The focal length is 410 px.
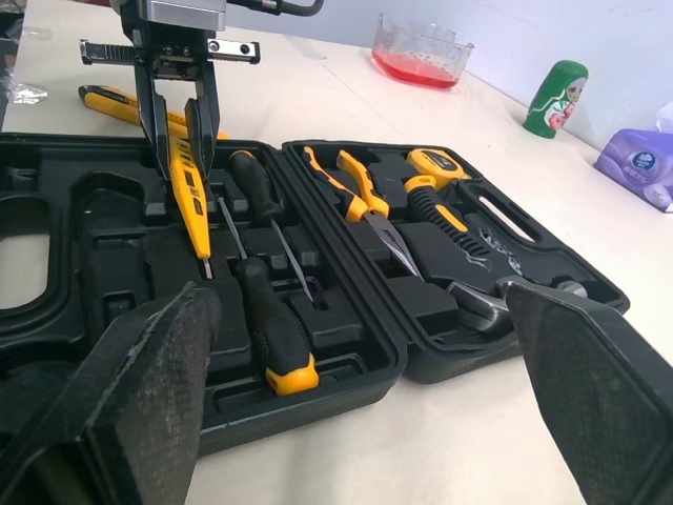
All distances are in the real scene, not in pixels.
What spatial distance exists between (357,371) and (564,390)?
0.454ft

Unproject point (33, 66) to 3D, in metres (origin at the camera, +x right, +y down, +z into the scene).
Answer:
(-0.299, -0.184, 0.403)

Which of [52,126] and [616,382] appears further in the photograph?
[52,126]

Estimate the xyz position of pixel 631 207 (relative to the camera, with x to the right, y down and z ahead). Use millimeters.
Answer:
(371, -57, 511)

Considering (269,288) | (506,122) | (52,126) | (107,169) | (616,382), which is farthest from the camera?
(506,122)

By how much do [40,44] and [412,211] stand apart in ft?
1.477

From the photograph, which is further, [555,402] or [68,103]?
[68,103]

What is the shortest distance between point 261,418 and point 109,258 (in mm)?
132

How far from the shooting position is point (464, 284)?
25.7 centimetres

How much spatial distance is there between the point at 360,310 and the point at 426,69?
62.4 centimetres

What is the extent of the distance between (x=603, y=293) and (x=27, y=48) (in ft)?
1.930

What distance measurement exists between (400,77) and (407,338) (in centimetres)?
60.8

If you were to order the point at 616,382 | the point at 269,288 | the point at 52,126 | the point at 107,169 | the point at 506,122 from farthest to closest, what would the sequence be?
1. the point at 506,122
2. the point at 52,126
3. the point at 107,169
4. the point at 269,288
5. the point at 616,382

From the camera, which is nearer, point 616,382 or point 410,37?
point 616,382

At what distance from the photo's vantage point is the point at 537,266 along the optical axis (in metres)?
0.296

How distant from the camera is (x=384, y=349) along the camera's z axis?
201 millimetres

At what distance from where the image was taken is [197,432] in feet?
0.262

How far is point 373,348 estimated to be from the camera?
207 millimetres

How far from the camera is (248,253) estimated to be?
0.243 metres

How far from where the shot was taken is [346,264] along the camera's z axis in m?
0.241

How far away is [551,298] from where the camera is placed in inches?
3.09

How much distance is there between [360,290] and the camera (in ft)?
0.743

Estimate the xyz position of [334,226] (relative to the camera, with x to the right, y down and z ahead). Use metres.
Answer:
(-0.001, -0.017, 0.268)
